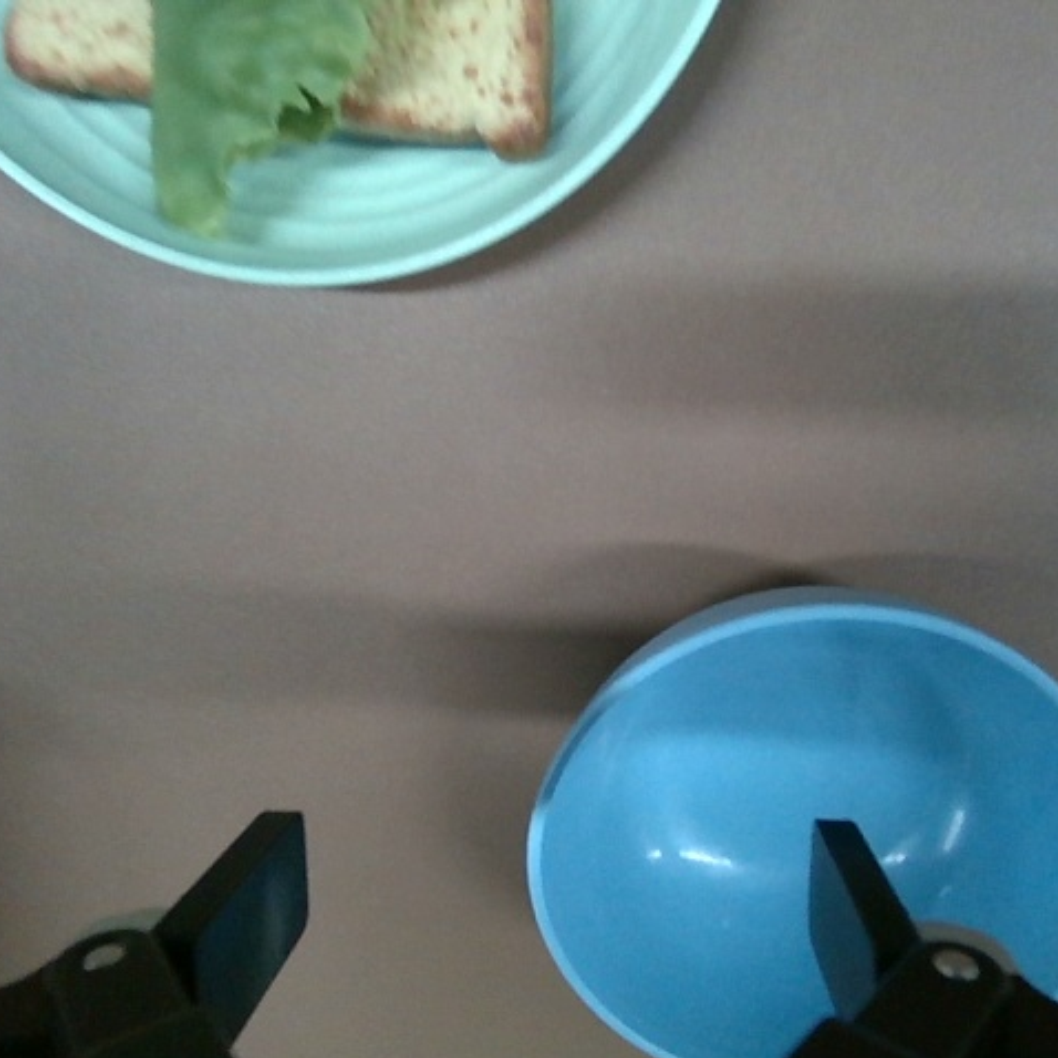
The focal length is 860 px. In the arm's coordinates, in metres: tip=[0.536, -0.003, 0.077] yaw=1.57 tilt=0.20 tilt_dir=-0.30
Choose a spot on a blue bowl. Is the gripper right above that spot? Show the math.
Blue bowl: pixel (762, 742)
Where the gripper would land: (579, 757)
Error right in the image ≈ 0.047 m
Error up in the image ≈ -0.016 m
Image right, in the arm's axes = (cos(yaw), sin(yaw)) = (cos(1.57), sin(1.57)) = (0.001, 1.000)
Image up, in the arm's axes = (-sin(yaw), cos(yaw)) = (-1.000, 0.001)
Move = error right × image right + error up × image up = 0.047 × (0.001, 1.000) + (-0.016) × (-1.000, 0.001) = (0.016, 0.047) m
Target = tip + move = (0.536, -0.003) + (0.016, 0.047) = (0.552, 0.044) m
Distance to move = √(0.016² + 0.047²) = 0.050 m
Lined up (within 0.02 m)? 0.050 ≥ 0.02, so no
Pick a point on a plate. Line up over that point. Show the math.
Plate: pixel (344, 200)
Where the gripper would land: (579, 757)
Error right in the image ≈ -0.054 m
Error up in the image ≈ 0.128 m
Image right, in the arm's axes = (cos(yaw), sin(yaw)) = (cos(1.57), sin(1.57)) = (0.001, 1.000)
Image up, in the arm's axes = (-sin(yaw), cos(yaw)) = (-1.000, 0.001)
Move = error right × image right + error up × image up = -0.054 × (0.001, 1.000) + 0.128 × (-1.000, 0.001) = (-0.128, -0.054) m
Target = tip + move = (0.536, -0.003) + (-0.128, -0.054) = (0.408, -0.057) m
Distance to move = √((-0.128)² + (-0.054)²) = 0.139 m
Lined up before moving (within 0.02 m)? 0.139 ≥ 0.02, so no
